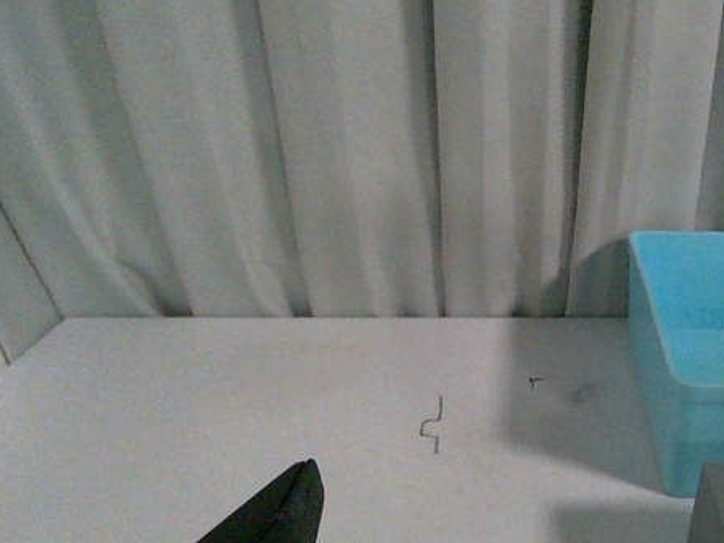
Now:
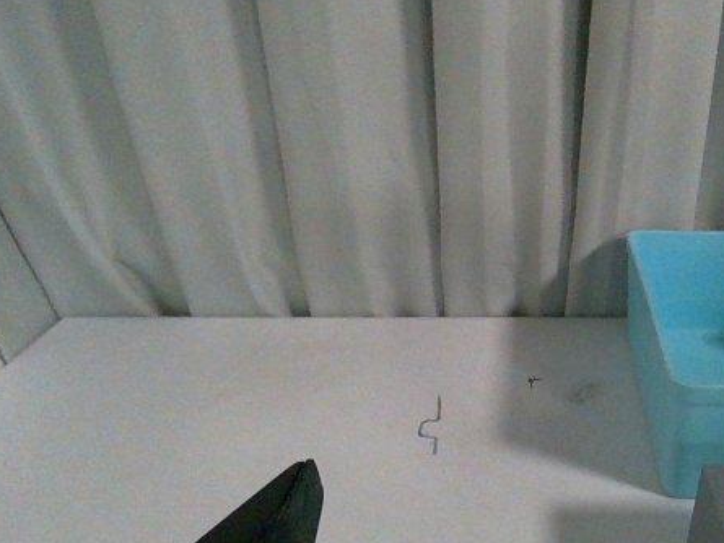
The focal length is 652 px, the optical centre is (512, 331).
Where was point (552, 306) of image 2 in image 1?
[553, 306]
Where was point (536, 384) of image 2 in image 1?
[537, 384]
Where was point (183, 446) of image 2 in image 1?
[185, 445]
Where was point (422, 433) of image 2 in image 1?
[423, 432]
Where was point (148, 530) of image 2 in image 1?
[152, 529]
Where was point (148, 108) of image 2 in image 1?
[151, 109]
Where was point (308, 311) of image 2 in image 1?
[310, 311]
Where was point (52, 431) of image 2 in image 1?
[56, 431]
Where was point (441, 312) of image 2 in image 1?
[443, 313]
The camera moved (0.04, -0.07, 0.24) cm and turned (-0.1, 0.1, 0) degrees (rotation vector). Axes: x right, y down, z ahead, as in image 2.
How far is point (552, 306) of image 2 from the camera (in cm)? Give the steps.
Match in image 1: (553, 306)
Lens distortion: small
Corrected for the turn = (553, 306) rotated by (0.1, -0.1, 0) degrees = (552, 305)
Parallax in y = 305 - 306 = -1 px, too small to triangulate
Depth ~ 65.1 cm
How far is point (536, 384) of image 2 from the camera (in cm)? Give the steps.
Match in image 1: (537, 384)
Lens distortion: small
Corrected for the turn = (537, 384) rotated by (0.1, -0.1, 0) degrees = (536, 383)
Parallax in y = 383 - 384 = -1 px, too small to triangulate
Depth ~ 55.7 cm
